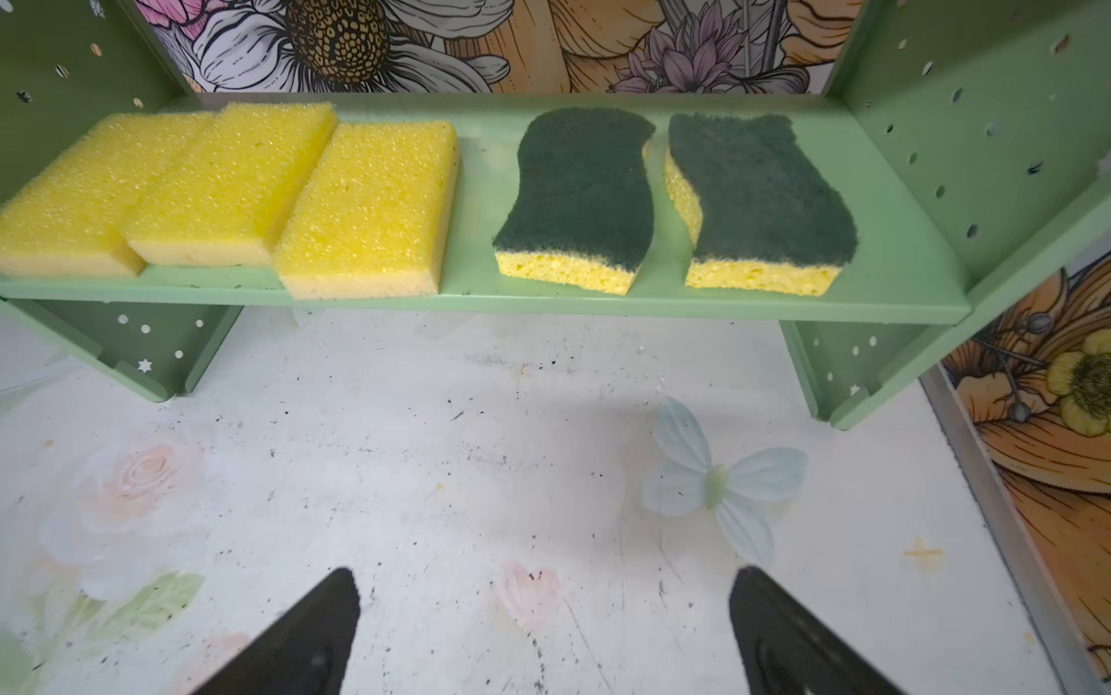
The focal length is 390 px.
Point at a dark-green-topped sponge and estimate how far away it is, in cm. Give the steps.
Location: (576, 233)
Edge pixels: (520, 185), (652, 207)
Span in the image = √((652 − 520)² + (207 − 185)²) = 134 px
True span ≈ 6.4 cm
Depth = focal length × true span / span in the image = 390 × 6.4 / 134 = 18.6 cm
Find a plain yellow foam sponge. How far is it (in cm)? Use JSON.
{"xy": [210, 220], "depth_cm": 18.5}
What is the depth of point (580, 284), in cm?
18.3
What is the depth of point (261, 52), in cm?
38.9
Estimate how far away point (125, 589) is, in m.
0.238
